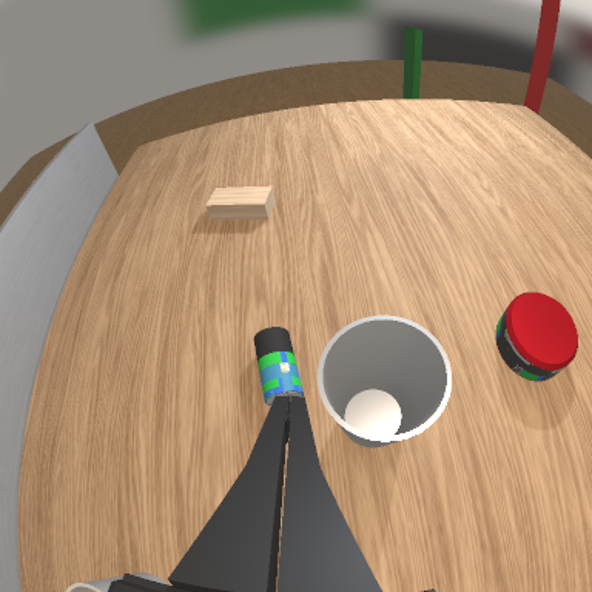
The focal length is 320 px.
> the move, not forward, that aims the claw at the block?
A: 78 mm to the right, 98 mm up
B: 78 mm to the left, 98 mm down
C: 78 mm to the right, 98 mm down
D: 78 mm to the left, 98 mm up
D
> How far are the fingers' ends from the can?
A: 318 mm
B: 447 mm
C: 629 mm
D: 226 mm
D
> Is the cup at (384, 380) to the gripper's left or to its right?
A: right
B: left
A
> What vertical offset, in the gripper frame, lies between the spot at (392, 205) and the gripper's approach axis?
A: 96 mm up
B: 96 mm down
A
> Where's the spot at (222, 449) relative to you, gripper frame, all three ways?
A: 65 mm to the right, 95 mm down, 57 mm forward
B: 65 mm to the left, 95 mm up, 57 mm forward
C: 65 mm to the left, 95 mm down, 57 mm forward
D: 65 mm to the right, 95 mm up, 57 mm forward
C
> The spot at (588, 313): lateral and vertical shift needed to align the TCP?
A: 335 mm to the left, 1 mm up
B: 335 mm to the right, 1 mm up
B
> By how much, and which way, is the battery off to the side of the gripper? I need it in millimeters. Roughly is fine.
17 mm to the left
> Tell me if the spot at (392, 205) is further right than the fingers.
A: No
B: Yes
B
